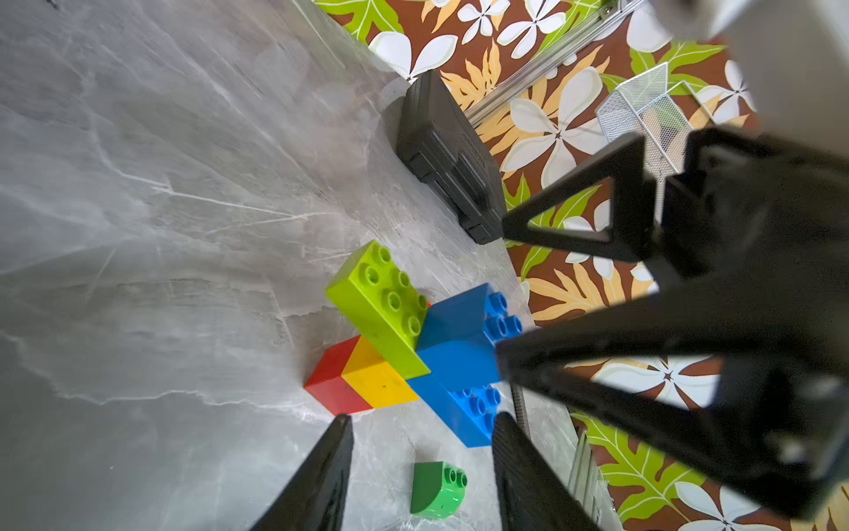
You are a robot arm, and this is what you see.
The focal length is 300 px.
What distance separates the red brick at pixel x=335, y=382 from the camera? Answer in centimetres. Number only.
Answer:
18.0
does the gripper need to shift right to line up with the red brick at pixel x=335, y=382
Answer:
No
fingertips to the lime brick at pixel x=381, y=308, forward component along the gripper's axis only? Answer in centimetres. Number only.
Answer:
5.3
To point the jaws dead-on at the lime brick at pixel x=381, y=308, how much should they move horizontally and vertically in the end effector's frame? Answer in centimetres.
Answer:
left: 1.9, up: 0.8
